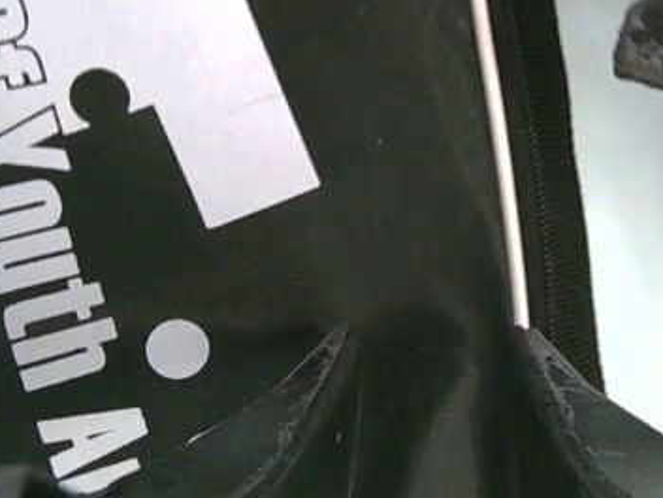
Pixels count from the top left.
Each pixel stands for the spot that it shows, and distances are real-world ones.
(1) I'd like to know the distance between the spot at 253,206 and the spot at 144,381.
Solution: 46mm
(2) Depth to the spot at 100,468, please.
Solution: 164mm
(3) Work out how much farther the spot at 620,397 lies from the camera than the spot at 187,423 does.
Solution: 58mm
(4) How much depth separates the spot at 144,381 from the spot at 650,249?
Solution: 65mm
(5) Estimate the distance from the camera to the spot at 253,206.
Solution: 175mm
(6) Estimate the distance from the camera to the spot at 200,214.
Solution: 172mm
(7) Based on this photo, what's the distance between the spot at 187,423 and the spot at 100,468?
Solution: 19mm
